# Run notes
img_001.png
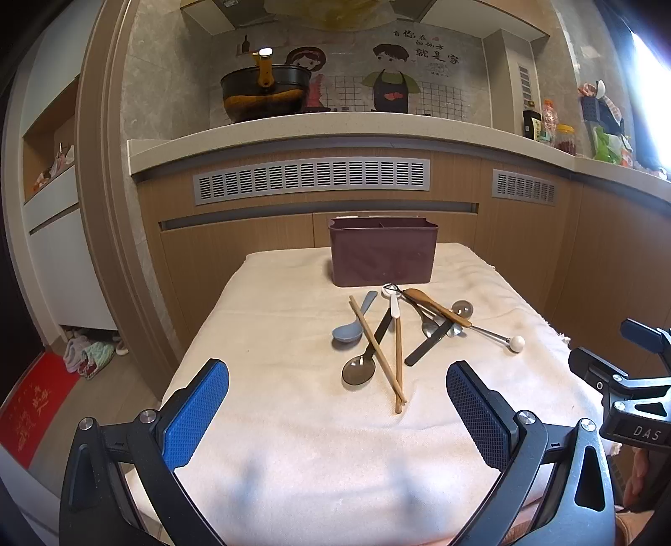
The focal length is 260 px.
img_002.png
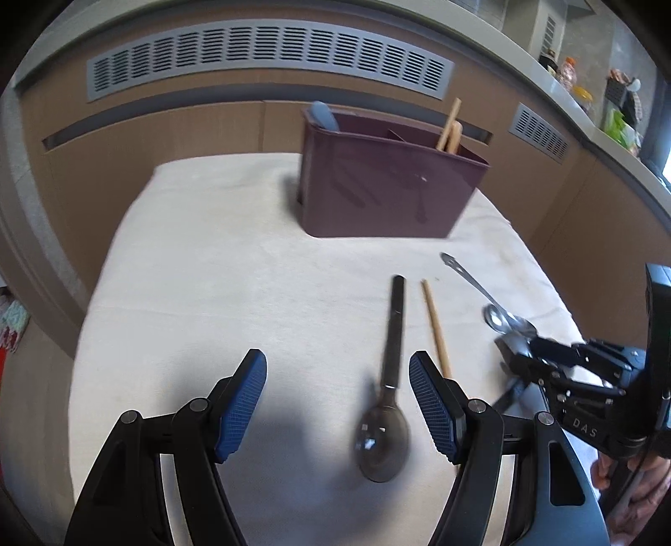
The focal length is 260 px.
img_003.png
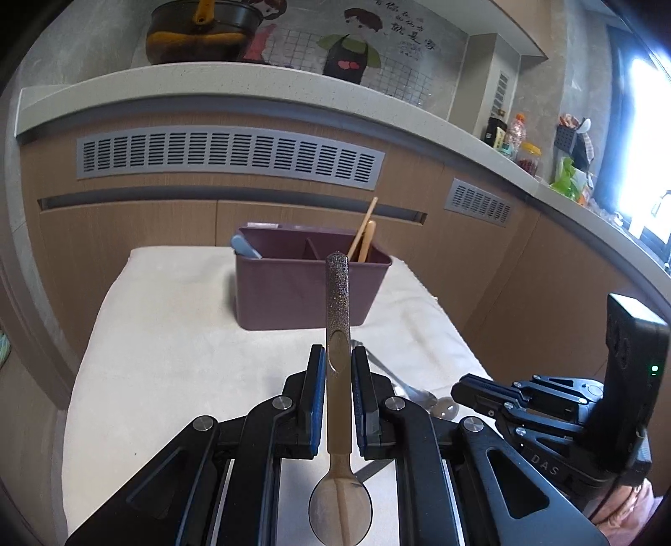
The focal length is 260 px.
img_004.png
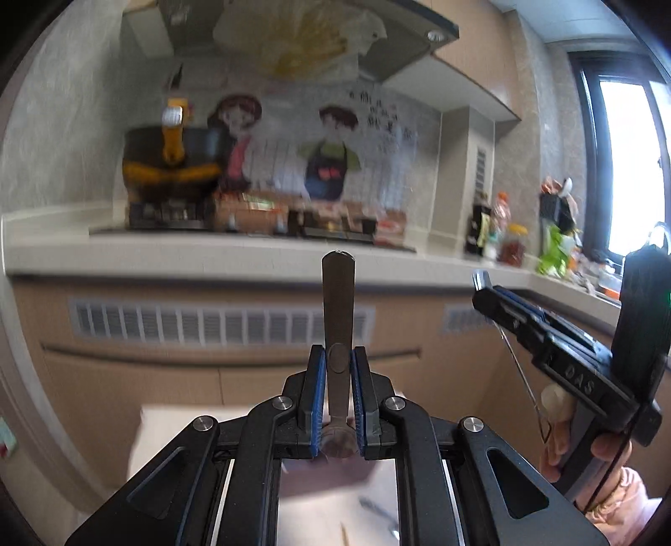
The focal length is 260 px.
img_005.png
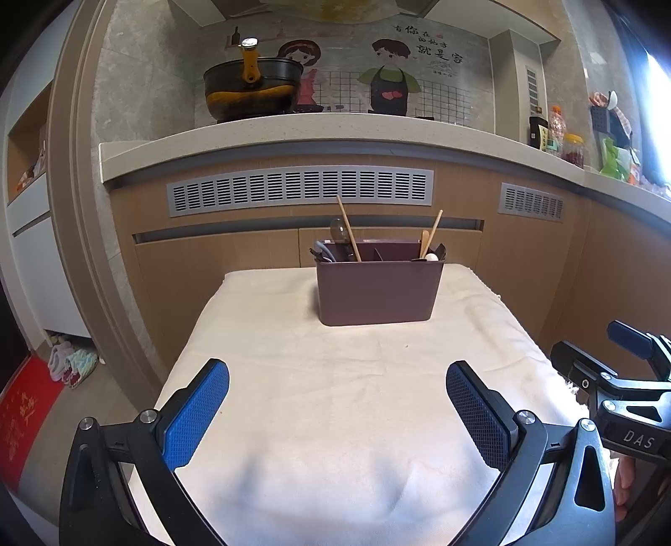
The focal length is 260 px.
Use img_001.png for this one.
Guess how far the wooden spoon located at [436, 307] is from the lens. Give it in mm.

Somewhere near 343 mm.

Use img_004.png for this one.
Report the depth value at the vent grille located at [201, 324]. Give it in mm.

Estimated at 363 mm.

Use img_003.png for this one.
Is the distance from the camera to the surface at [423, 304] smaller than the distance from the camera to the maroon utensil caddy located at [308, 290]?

no

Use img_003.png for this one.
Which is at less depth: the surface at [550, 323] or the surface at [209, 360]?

The surface at [209, 360] is nearer.

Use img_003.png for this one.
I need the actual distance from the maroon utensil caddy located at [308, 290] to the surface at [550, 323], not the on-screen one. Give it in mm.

Just about 717 mm.

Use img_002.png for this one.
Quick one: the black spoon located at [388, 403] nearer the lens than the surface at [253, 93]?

yes

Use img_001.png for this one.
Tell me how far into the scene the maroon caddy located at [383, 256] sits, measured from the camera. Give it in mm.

409 mm.

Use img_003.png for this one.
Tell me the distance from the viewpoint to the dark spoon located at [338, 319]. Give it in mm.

I'd estimate 124 mm.

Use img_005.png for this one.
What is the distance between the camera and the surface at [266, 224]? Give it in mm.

Roughly 514 mm from the viewpoint.

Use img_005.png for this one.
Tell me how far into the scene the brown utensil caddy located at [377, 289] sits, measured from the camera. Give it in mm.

Approximately 346 mm.

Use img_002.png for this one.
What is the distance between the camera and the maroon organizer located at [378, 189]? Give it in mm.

205 mm, roughly.

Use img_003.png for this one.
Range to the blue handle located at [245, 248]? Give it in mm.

The camera is 237 mm from the blue handle located at [245, 248].

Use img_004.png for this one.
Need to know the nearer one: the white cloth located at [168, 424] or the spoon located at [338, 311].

Going with the spoon.

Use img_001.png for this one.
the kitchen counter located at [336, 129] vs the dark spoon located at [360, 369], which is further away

The kitchen counter, I'd say.

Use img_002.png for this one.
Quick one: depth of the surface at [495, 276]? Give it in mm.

249 mm or so.

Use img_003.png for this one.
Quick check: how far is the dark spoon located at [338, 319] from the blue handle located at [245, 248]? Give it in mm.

Just about 152 mm.

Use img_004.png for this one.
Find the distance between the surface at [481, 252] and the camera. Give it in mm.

It's 901 mm away.

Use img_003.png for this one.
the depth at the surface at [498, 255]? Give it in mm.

About 705 mm from the camera.

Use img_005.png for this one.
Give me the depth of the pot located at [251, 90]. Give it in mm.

I'd estimate 490 mm.

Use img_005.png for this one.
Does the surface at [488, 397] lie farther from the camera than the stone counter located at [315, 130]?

no

